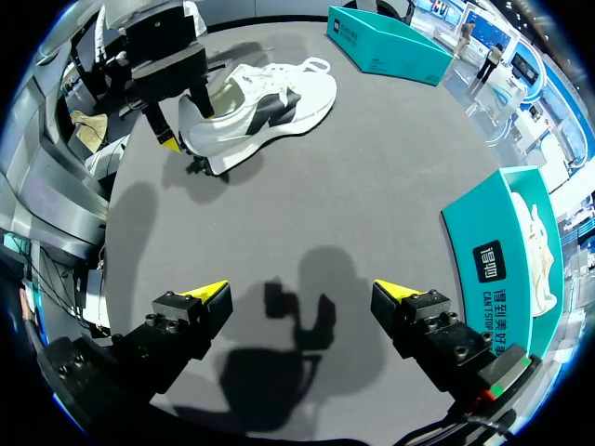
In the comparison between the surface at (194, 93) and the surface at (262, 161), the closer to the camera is the surface at (194, 93).
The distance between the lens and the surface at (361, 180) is 29cm.
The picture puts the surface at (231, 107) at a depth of 23cm.
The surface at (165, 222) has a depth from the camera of 25cm.
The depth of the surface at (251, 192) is 27cm.
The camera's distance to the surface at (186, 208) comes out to 26cm.
